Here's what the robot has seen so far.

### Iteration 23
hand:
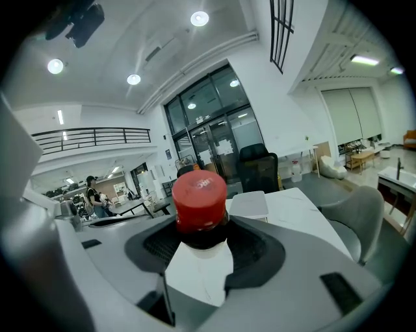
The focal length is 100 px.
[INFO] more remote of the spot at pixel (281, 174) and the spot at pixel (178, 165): The spot at pixel (178, 165)
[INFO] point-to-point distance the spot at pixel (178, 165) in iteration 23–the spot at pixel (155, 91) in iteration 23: 3.38 metres

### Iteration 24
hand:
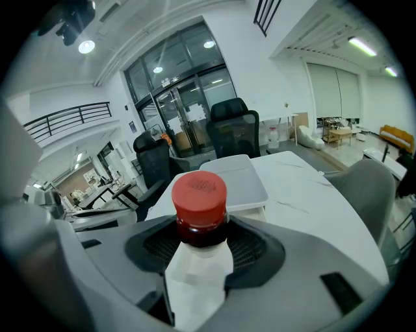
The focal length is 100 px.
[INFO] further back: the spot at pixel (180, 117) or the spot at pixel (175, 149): The spot at pixel (175, 149)
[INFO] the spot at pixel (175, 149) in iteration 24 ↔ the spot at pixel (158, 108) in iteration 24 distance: 1.58 metres
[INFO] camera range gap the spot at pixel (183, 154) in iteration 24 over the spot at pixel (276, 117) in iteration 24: 1.64 metres
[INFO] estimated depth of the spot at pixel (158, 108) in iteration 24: 2.83 metres
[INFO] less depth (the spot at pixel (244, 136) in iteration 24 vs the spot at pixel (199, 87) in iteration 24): The spot at pixel (244, 136) in iteration 24
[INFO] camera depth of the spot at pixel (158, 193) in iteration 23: 4.33 metres
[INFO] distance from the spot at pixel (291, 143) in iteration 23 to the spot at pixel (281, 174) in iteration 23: 0.96 metres
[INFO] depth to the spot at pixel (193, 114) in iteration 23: 3.69 metres
